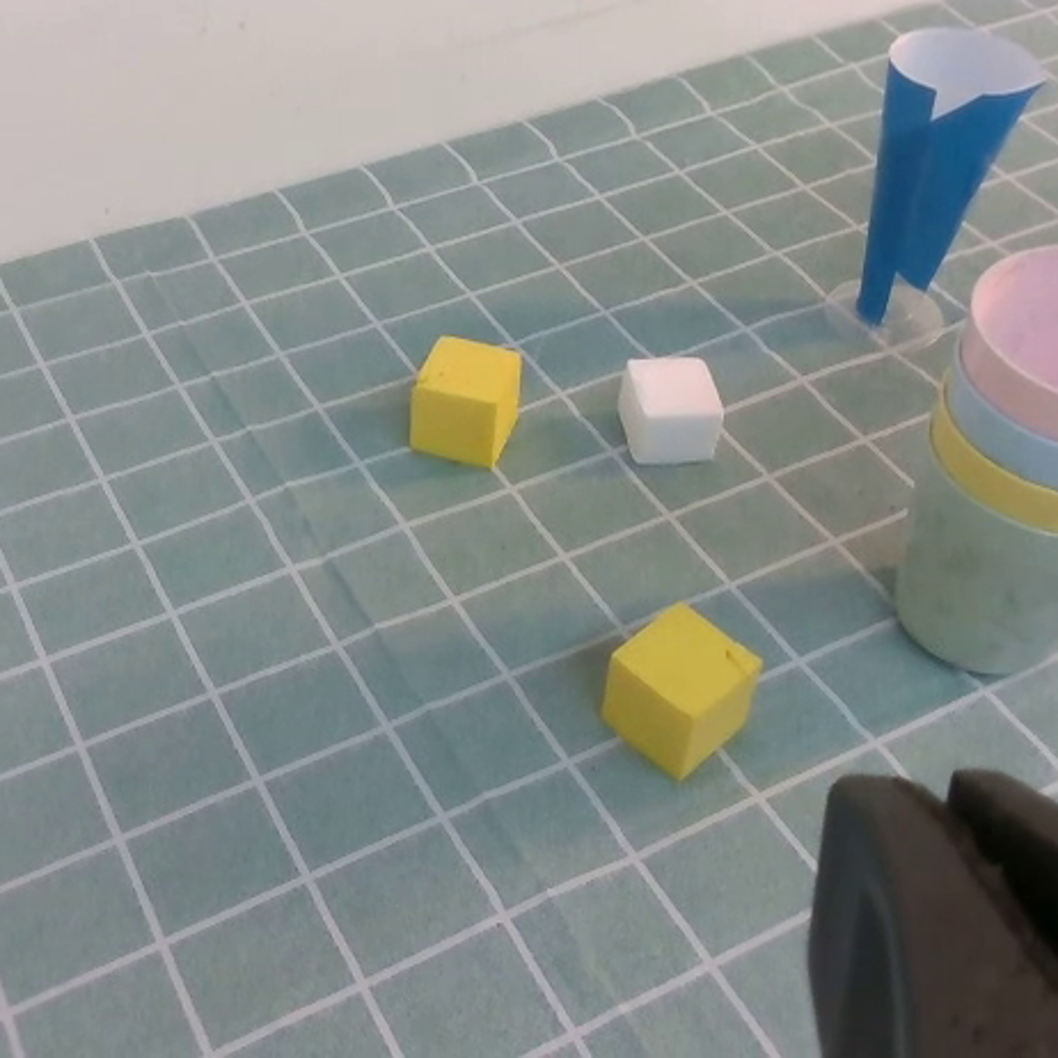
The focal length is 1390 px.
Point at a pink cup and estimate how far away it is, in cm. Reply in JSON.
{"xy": [1045, 342], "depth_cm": 42.8}
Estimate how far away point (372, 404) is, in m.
0.60
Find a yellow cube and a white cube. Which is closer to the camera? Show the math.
Yellow cube: pixel (678, 681), depth ~ 44.7 cm
White cube: pixel (667, 395), depth ~ 55.3 cm
Comparison: 44.7 < 55.3
Answer: yellow cube
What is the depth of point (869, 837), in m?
0.10
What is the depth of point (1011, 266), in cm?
42.2
